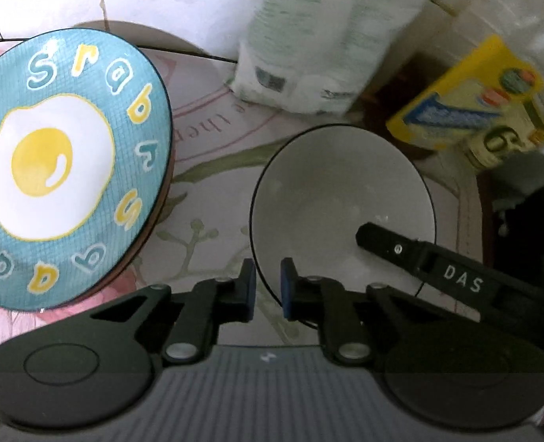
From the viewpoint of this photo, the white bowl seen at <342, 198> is 200 mm away.
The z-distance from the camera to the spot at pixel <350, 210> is 201 mm.
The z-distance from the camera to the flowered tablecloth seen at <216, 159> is 222 mm.
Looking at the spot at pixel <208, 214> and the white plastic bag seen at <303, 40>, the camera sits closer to the white plastic bag seen at <303, 40>.
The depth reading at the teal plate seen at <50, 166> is 164 mm.
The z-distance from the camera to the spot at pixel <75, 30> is 152 mm.
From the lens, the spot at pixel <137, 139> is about 172 mm away.
